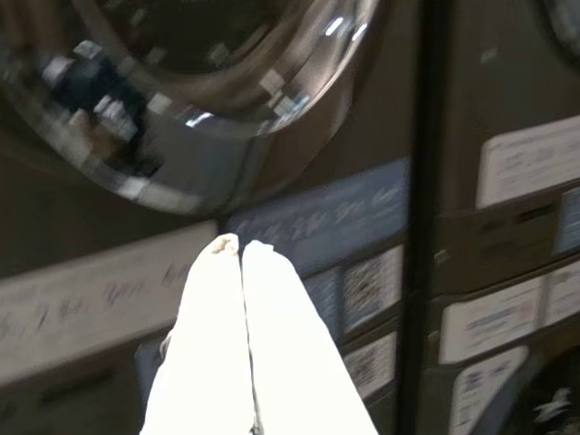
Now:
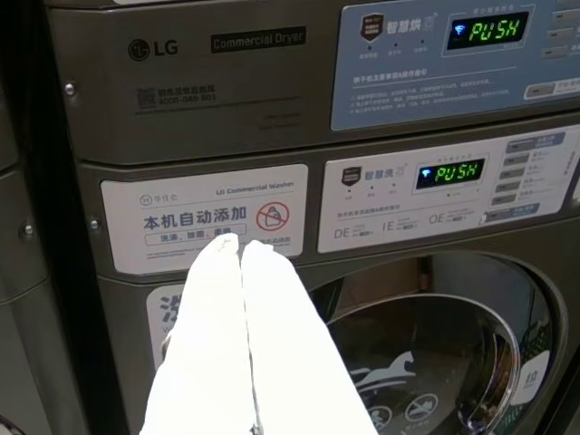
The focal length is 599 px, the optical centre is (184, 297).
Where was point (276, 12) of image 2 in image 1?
[86, 365]
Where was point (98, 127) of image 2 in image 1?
out of view
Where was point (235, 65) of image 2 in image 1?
[62, 407]
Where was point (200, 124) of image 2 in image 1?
out of view
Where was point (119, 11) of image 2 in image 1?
out of view
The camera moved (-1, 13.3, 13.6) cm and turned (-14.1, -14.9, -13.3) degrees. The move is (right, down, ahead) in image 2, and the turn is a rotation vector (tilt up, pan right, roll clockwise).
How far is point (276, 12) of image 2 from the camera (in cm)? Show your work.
Same point in image 1: (86, 365)
Lens distortion: small
With the camera's turn undone = (86, 365) rotated by (14.1, 14.9, 13.3) degrees = (246, 211)
Parallax in y = 211 - 12 = 199 px
Pixels from centre = 211 - 297 = -86 px
Depth = (focal length * move down - pixels from centre * move ahead) / parallax = (599 * 13.3 - (-86) * 13.6) / 199 = (7966.7 - (-1169.6)) / 199 = 9136.3 / 199 = 45.9 cm
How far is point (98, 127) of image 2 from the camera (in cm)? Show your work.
Same point in image 1: out of view, so can't triangulate
Depth ≈ 50.5 cm
